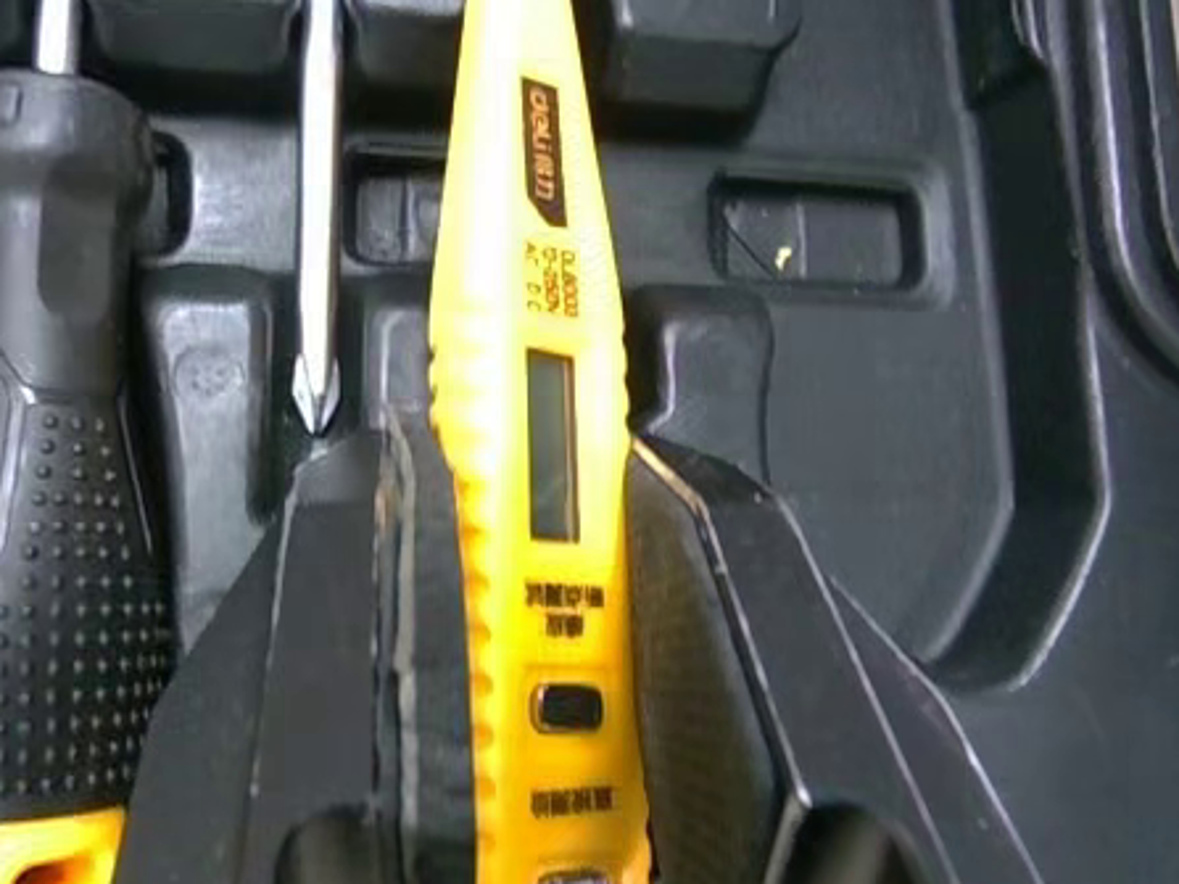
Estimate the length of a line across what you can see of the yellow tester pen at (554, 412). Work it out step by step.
Real size ≈ 1.7 cm
Opposite edges: (433, 420), (625, 408)
Size in pixels = √((625 − 433)² + (420 − 408)²) = 192 px
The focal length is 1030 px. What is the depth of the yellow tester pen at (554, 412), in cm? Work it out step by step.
Distance = focal length × real size ÷ size in pixels = 1030 × 1.7 ÷ 192 = 9.1 cm
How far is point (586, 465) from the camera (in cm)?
9.0
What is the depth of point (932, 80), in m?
0.123
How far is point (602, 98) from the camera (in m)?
0.113
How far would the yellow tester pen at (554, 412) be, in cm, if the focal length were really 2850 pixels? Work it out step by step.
Distance = focal length × real size ÷ size in pixels = 2850 × 1.7 ÷ 192 = 25.2 cm
